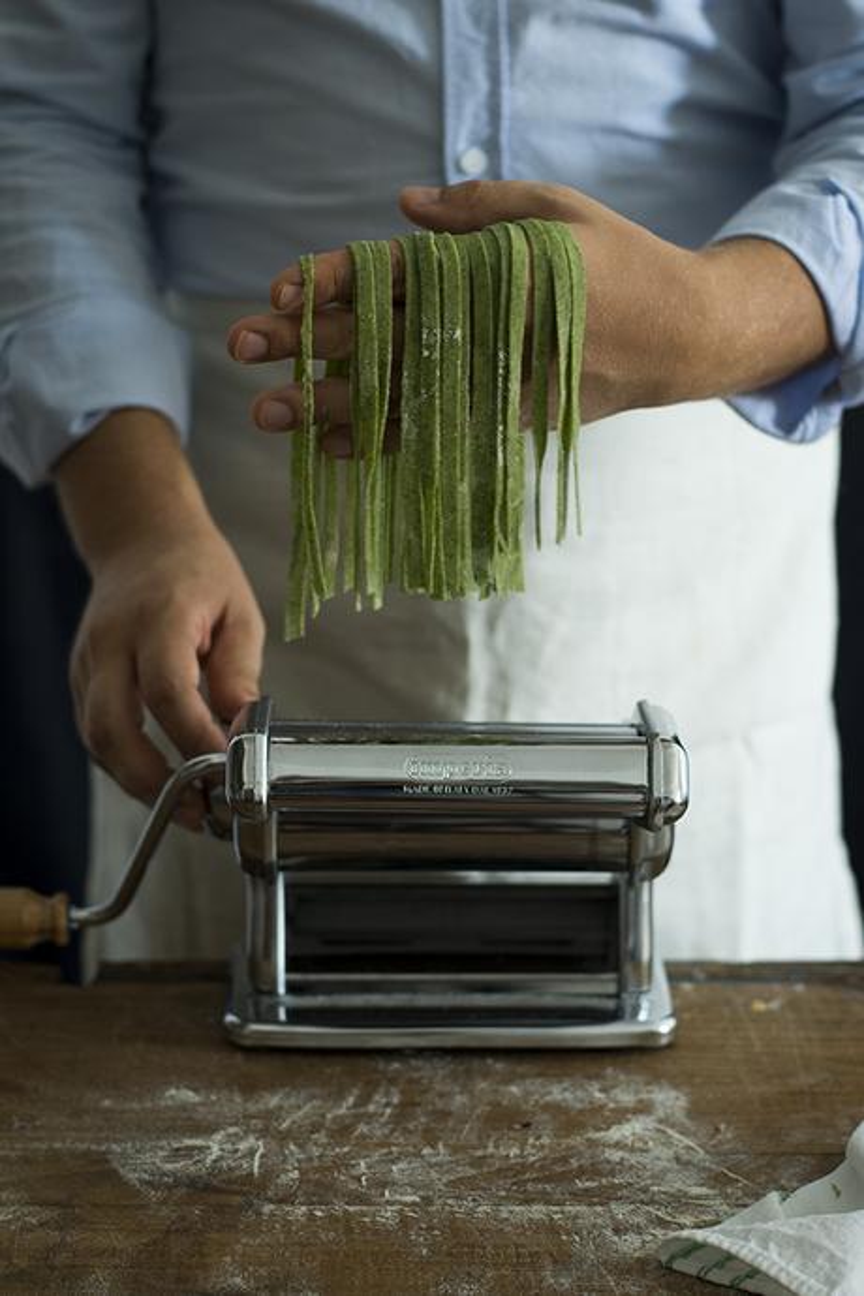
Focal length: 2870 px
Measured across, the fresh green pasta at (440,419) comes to 0.13 m.
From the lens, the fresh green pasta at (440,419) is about 1.23 m away.
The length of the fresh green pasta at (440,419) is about 0.21 m.
